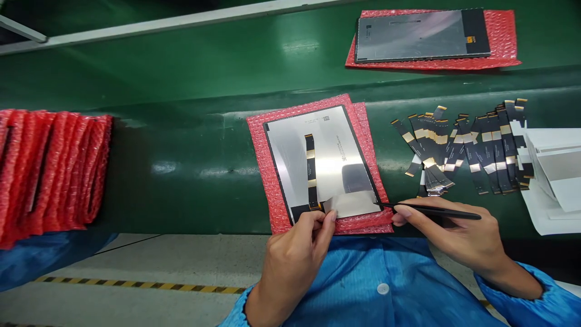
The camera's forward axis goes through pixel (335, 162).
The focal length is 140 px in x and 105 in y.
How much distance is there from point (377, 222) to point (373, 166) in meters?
0.11

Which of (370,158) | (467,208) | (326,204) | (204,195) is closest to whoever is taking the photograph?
(467,208)

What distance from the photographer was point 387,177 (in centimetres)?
23.3

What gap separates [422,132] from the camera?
23.2 cm

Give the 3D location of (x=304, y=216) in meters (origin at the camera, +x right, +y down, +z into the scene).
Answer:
(-0.040, 0.092, 0.181)

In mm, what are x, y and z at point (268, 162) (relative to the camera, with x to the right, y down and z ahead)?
(-116, 0, 245)

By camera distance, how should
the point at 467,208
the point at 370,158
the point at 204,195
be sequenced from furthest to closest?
the point at 204,195 > the point at 370,158 > the point at 467,208

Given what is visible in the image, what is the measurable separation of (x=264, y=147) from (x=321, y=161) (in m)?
0.11

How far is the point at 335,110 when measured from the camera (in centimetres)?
24.2

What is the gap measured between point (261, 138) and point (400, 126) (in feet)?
0.80

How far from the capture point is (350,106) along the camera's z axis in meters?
0.24

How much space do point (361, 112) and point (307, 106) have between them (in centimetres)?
9.6

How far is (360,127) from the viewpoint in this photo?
0.24 meters

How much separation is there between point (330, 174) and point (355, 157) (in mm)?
56

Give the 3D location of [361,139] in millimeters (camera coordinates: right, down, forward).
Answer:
(43, -51, 235)

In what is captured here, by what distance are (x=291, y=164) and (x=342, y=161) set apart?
8.6 centimetres

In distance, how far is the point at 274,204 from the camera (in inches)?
9.30

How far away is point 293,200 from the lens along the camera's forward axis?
0.23 metres

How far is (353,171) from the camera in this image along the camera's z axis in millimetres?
223

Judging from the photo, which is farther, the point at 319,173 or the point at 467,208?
the point at 319,173

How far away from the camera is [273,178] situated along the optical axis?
24.3cm

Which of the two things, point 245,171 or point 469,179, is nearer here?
point 469,179
